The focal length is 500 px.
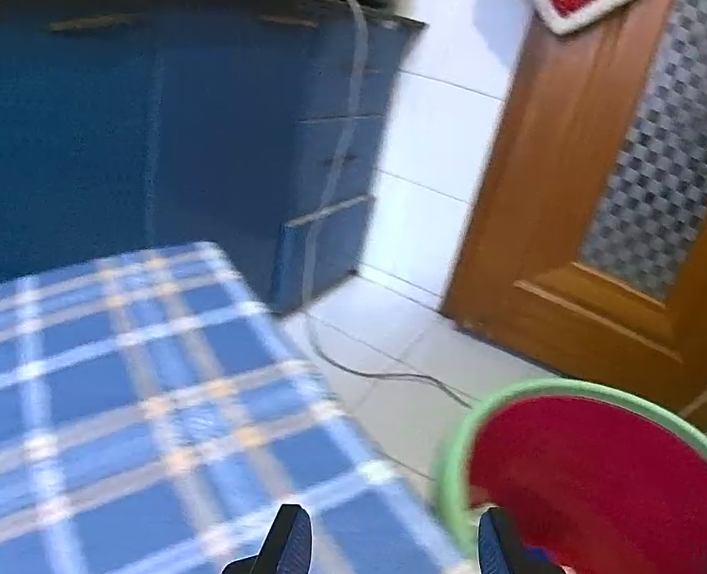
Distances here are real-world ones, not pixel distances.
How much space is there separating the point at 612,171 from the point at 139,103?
977mm

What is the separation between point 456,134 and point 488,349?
59.6 centimetres

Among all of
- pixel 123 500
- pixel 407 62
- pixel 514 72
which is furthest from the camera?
pixel 407 62

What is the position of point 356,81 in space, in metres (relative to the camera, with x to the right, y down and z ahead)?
(-0.002, -0.484, 1.103)

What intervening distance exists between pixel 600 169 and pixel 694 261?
1.060ft

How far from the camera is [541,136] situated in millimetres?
1084

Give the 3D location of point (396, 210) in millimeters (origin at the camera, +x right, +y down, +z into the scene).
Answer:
(118, -222, 1426)

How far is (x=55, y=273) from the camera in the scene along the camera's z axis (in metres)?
0.34

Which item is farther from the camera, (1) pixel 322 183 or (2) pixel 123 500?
(1) pixel 322 183

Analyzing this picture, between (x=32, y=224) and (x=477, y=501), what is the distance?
2.080 ft

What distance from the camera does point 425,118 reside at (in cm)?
128.7

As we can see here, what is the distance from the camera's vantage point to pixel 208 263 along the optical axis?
1.272 ft

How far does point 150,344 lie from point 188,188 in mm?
582

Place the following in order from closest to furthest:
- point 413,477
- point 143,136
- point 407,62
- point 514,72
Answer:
point 143,136 < point 413,477 < point 514,72 < point 407,62

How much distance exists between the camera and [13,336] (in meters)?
0.28

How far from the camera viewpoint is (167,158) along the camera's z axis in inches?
29.33

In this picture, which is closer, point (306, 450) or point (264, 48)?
point (306, 450)

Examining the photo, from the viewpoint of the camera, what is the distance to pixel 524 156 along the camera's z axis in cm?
111.9

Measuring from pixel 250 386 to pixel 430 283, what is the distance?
1228 millimetres

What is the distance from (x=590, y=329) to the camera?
1.18m

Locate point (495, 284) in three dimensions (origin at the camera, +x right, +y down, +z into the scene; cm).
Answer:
(37.1, -1.4, 128.2)

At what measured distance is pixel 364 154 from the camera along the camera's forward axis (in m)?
1.30

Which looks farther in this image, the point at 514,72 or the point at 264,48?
the point at 514,72
